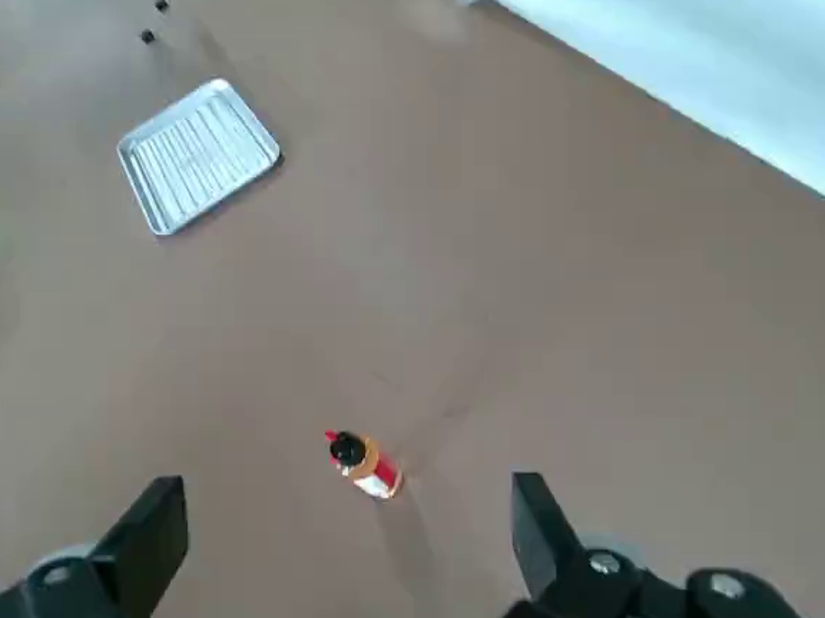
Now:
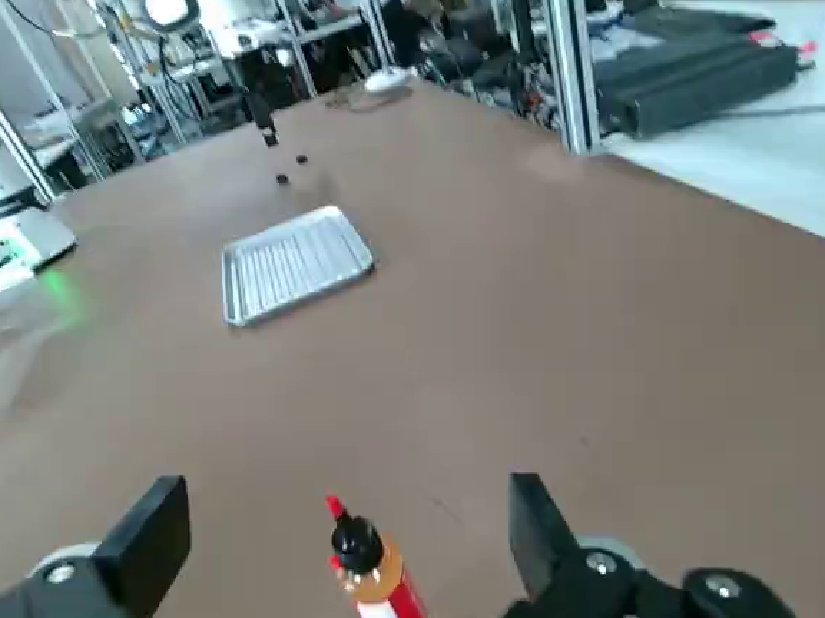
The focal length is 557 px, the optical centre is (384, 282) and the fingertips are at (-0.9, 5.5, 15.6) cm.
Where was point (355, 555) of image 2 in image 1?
[349, 458]
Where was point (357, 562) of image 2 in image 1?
[350, 460]
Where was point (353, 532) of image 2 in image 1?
[345, 446]
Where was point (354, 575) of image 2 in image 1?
[349, 467]
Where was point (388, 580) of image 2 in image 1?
[371, 461]
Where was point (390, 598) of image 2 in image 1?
[374, 471]
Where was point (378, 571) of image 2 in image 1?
[365, 459]
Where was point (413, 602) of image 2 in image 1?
[388, 467]
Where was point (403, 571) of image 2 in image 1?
[379, 455]
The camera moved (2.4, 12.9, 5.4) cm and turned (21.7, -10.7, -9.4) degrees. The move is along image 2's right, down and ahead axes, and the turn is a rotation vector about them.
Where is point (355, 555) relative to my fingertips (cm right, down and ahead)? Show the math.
Same point in image 1: (349, 458)
Lens distortion: small
Without the rotation = (349, 458) rotated by (-21.7, 10.7, 9.4) degrees = (403, 735)
Shift in y = 735 - 555 = 180 px
Pixels from centre = 735 - 282 = 453 px
Depth = (focal length * move down - pixels from centre * move ahead) / shift = (557 * 12.9 - 453 * 5.4) / 180 = (7185.3 - 2446.2) / 180 = 4739.1 / 180 = 26.3 cm
Right of the camera = (x - centre x) * depth / focal length = (355 - 384) * 26.3 / 557 = -1.4 cm
Down from the camera = (y - centre y) * depth / focal length = (555 - 282) * 26.3 / 557 = 12.9 cm
From the fingertips = (right, down, depth) - fingertips = (-1.4, 12.9, 26.3) - (-0.9, 5.5, 15.6) = (-0.5, 7.4, 10.7) cm
Between the fingers? no
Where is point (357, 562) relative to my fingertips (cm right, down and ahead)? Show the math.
Same point in image 1: (350, 460)
Lens distortion: small
Without the rotation = (350, 460) rotated by (-21.7, 10.7, 9.4) degrees = (404, 738)
Shift in y = 738 - 562 = 176 px
Pixels from centre = 738 - 282 = 456 px
Depth = (focal length * move down - pixels from centre * move ahead) / shift = (557 * 12.9 - 456 * 5.4) / 176 = (7185.3 - 2462.4) / 176 = 4722.9 / 176 = 26.8 cm
Right of the camera ≈ -1.3 cm
Down from the camera ≈ 13.6 cm
From the fingertips = (right, down, depth) - fingertips = (-1.3, 13.6, 26.8) - (-0.9, 5.5, 15.6) = (-0.4, 8.1, 11.2) cm
Between the fingers? no
